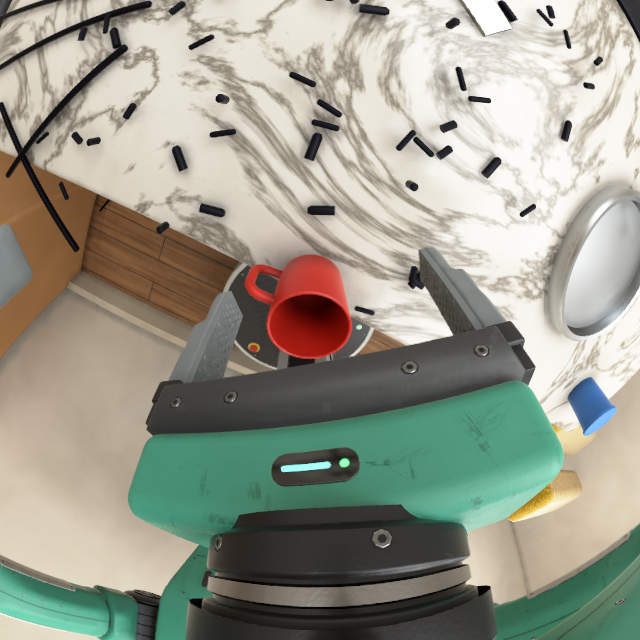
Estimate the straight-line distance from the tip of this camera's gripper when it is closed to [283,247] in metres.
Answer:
0.205

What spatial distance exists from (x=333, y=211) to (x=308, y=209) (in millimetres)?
29

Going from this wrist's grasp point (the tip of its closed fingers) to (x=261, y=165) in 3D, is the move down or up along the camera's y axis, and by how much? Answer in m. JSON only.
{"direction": "up", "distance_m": 0.154}

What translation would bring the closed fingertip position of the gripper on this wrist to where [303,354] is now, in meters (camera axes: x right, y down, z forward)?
(-0.022, 0.061, 0.163)

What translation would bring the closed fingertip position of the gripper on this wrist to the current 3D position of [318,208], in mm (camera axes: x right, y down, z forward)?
(-5, -106, 146)

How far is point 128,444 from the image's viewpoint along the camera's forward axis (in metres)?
0.867

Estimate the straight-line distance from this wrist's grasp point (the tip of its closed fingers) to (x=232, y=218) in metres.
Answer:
0.221

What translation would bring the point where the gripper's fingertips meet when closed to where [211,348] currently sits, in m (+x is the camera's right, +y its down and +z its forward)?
(-0.055, 0.035, -0.034)

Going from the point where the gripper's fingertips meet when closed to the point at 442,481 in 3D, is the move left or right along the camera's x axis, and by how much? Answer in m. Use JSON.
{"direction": "right", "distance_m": 0.020}

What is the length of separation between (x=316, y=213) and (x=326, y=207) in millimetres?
13

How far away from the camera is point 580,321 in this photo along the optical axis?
421 mm

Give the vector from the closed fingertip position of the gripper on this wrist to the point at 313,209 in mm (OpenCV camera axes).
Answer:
(-11, -105, 146)

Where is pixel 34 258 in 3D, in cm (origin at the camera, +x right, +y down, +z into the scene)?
(-108.9, -23.5, 68.0)

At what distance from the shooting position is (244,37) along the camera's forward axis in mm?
191

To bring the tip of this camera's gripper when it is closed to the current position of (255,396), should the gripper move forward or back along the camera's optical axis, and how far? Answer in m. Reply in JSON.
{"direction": "back", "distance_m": 0.088}

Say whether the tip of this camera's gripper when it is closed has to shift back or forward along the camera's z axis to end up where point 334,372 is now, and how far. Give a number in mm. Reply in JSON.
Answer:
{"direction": "back", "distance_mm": 87}

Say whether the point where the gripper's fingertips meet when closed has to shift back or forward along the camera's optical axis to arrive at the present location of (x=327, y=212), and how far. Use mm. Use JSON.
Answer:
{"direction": "forward", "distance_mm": 148}

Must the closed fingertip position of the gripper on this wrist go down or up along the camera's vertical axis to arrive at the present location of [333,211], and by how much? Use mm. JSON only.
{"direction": "up", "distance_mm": 103}

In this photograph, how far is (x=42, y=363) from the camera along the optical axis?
31.83 inches
